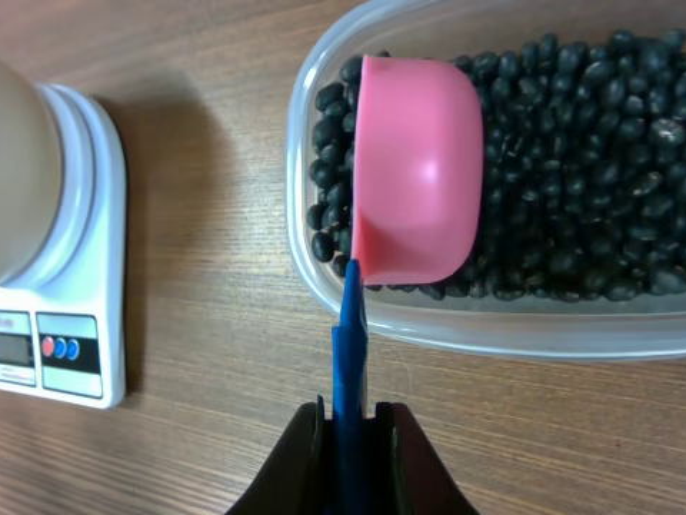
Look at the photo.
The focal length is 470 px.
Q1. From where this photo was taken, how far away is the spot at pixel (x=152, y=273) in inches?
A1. 12.1 inches

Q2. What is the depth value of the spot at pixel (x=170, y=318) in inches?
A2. 11.7 inches

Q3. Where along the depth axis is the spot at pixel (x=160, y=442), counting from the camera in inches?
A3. 11.7 inches

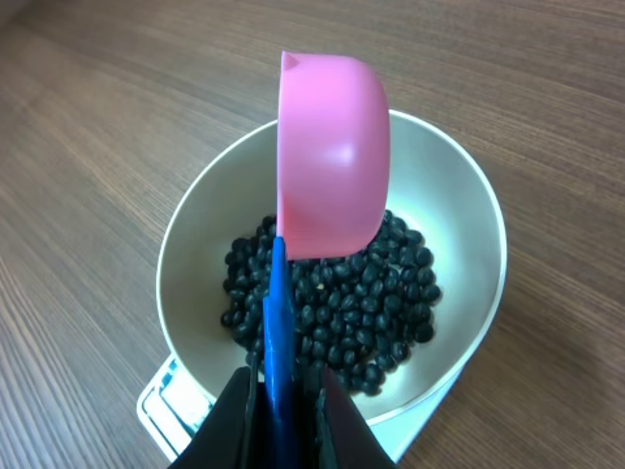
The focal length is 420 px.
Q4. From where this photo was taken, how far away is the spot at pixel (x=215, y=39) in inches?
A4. 18.5 inches

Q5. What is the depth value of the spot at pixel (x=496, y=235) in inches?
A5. 7.1 inches

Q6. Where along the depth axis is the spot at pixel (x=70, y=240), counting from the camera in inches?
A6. 15.4 inches

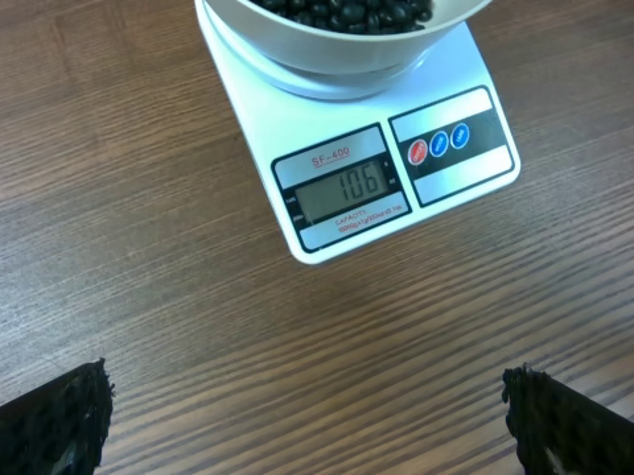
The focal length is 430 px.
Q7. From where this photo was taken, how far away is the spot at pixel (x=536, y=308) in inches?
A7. 10.6 inches

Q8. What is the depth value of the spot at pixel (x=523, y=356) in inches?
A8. 10.4 inches

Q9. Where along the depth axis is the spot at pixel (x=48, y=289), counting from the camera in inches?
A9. 9.2 inches

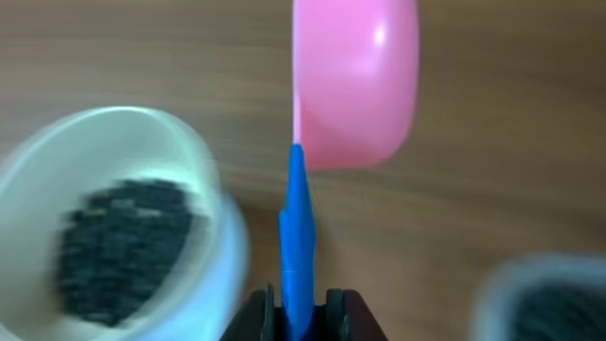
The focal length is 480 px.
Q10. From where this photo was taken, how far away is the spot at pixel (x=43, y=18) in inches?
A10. 22.2 inches

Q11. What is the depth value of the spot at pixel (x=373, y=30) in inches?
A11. 4.9 inches

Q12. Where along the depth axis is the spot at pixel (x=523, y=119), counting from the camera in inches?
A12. 15.5 inches

